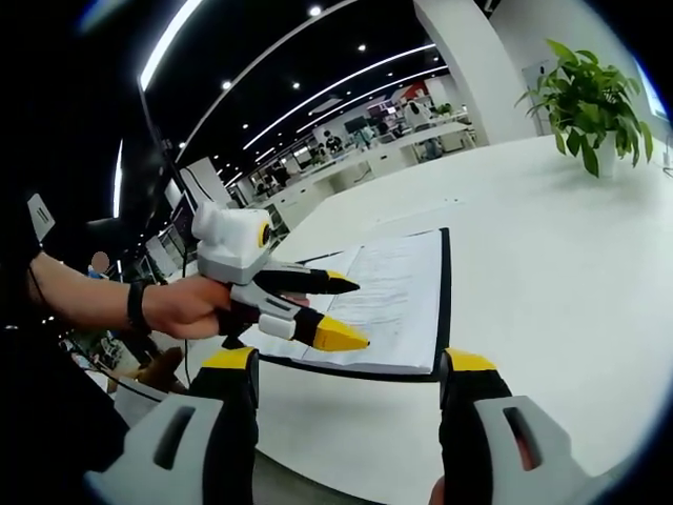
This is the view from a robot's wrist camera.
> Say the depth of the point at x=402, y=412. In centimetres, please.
18.2cm
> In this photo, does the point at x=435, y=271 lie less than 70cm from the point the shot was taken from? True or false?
True
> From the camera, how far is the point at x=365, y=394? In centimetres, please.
22.1cm
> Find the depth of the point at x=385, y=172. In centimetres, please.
234.1cm
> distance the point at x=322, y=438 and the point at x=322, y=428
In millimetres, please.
13mm
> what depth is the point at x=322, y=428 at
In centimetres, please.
20.0cm
